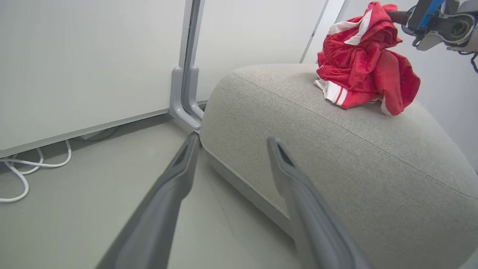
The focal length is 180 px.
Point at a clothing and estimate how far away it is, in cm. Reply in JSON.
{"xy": [358, 63], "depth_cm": 33.2}
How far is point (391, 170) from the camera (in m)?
0.268
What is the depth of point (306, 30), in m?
1.284
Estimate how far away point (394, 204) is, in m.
0.263
